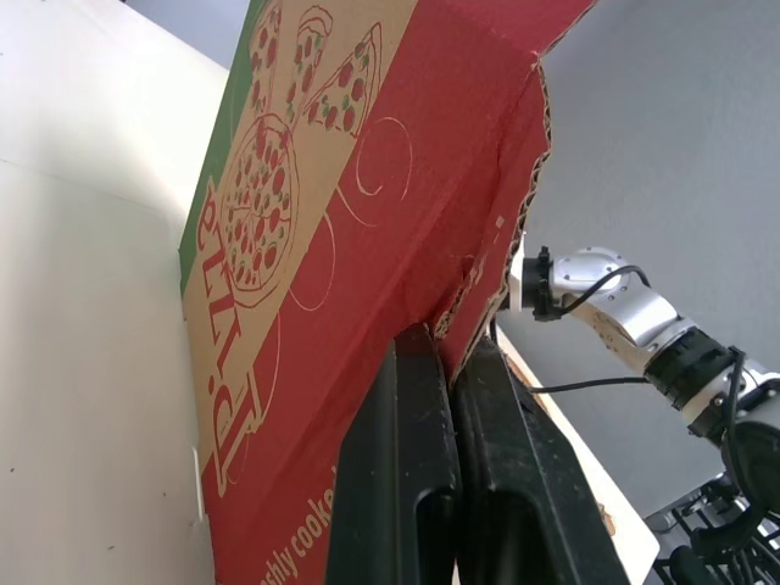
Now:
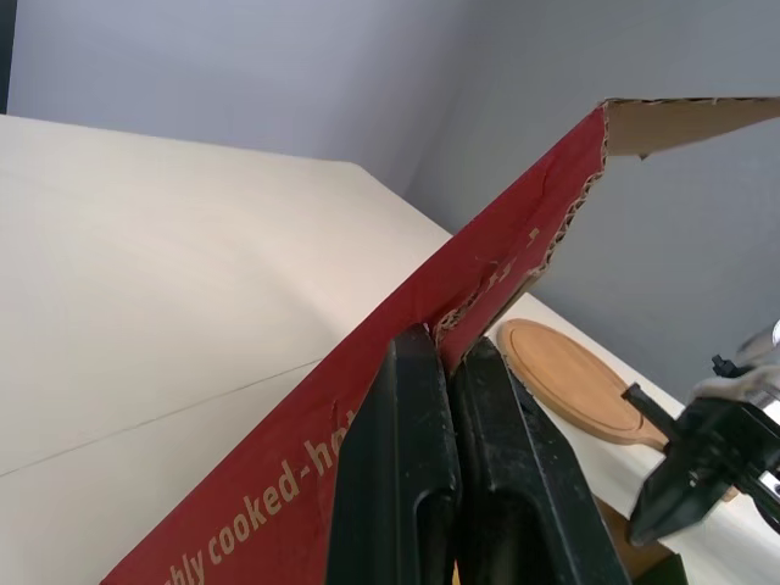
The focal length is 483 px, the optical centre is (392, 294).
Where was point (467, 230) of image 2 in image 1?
on the gripper
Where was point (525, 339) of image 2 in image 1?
hidden
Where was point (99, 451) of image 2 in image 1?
[59, 182]
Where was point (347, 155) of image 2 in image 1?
hidden
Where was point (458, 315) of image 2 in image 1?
on the gripper
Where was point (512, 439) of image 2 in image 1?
on the gripper
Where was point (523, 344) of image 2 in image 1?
hidden
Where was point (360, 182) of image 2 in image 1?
hidden
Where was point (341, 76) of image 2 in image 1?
hidden
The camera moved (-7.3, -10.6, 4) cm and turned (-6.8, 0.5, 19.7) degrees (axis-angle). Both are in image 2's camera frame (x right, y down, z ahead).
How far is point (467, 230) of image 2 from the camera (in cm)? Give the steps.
Match in image 1: it moves with the camera, so can't triangulate
Depth ≈ 9.5 cm
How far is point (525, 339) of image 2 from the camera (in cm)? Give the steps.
Match in image 1: hidden, so can't triangulate
Depth ≈ 58.5 cm
